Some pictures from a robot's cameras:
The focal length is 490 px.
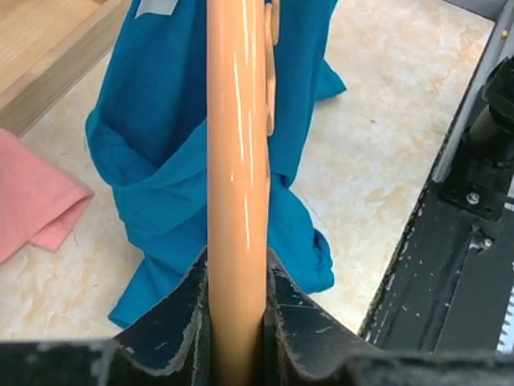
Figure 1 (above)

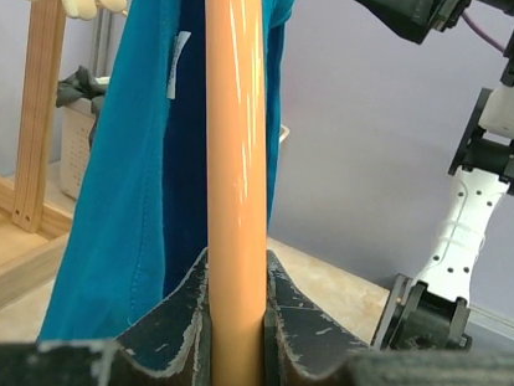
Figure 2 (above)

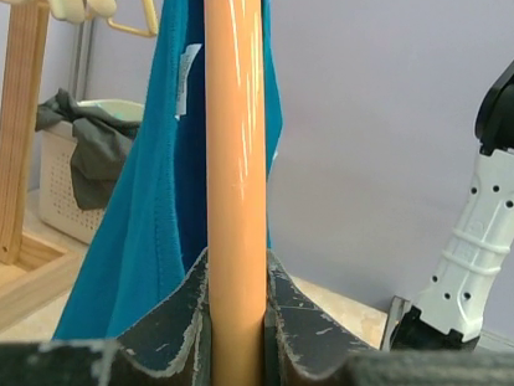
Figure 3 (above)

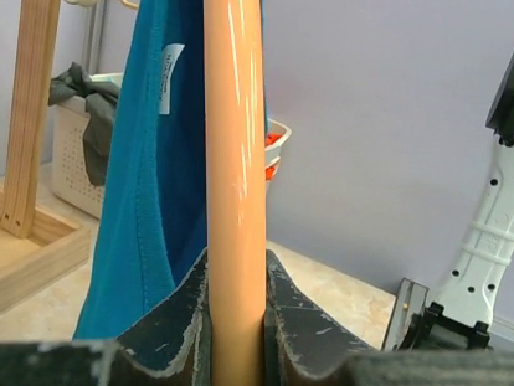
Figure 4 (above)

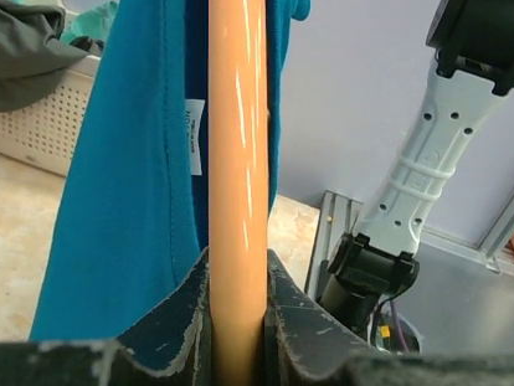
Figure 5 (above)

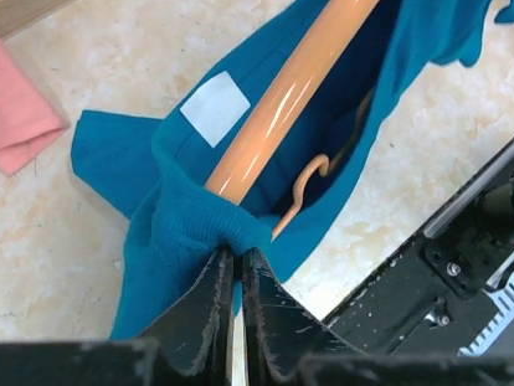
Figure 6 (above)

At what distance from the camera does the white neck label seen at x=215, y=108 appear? 0.182 metres.
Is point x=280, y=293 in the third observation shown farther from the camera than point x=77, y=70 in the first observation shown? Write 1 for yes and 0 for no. 0
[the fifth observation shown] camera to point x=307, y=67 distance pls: 0.795 metres.
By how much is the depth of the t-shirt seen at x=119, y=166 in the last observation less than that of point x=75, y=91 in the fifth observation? 0.160 metres.
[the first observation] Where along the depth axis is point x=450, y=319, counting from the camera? 0.478 metres.
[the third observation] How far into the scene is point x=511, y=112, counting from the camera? 0.466 metres.
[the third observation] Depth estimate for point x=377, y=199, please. 0.859 metres.
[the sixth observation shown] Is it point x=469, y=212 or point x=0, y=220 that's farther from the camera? Point x=469, y=212.
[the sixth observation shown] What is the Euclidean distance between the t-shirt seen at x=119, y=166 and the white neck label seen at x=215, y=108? 0.294 metres.
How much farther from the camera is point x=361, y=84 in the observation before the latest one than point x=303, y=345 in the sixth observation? 0.717 metres.
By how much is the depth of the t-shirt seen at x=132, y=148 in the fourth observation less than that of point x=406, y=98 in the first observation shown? 0.461 metres.
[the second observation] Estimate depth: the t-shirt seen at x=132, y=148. 0.169 metres.
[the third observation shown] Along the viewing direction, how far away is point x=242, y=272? 0.092 metres.
